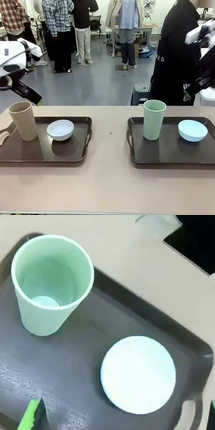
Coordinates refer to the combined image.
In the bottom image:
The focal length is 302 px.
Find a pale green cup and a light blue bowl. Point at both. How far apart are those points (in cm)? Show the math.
Pale green cup: at (52, 284), depth ≈ 41.8 cm
Light blue bowl: at (137, 374), depth ≈ 43.2 cm
Offset in the image plane ≈ 17.7 cm
Depth offset = 43.2 − 41.8 = 1.4 cm
Total distance = √(offset in the image plane² + depth offset²) = √(17.7² + 1.4²) = 17.8 cm
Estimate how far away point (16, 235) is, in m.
0.48
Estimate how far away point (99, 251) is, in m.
0.52
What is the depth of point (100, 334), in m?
0.48
